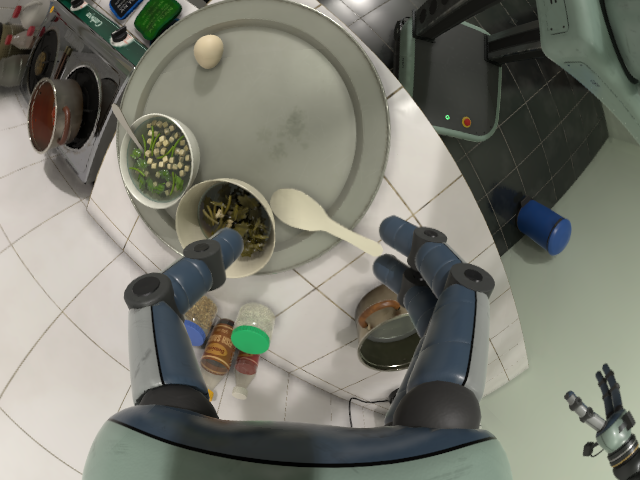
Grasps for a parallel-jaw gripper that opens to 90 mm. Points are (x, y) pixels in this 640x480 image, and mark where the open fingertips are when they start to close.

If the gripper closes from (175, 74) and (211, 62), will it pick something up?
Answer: No

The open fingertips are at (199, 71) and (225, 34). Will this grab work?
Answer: Yes

